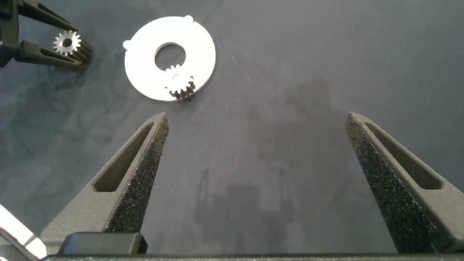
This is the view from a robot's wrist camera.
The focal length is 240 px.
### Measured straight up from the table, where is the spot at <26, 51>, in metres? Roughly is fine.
Its height is 0.08 m.

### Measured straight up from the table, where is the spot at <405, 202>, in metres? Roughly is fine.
It's 0.24 m up.

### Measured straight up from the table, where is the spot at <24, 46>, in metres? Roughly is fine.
It's 0.08 m up.

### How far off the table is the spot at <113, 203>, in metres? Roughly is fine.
It's 0.25 m up.

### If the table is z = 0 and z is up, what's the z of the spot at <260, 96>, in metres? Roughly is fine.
Its height is 0.00 m.

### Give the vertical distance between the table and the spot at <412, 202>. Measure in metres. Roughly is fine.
Its height is 0.25 m.

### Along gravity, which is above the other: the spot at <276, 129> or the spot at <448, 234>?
It's the spot at <448, 234>.

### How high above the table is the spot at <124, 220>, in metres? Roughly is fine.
Its height is 0.25 m.

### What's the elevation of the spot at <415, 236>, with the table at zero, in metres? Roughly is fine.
Its height is 0.24 m.

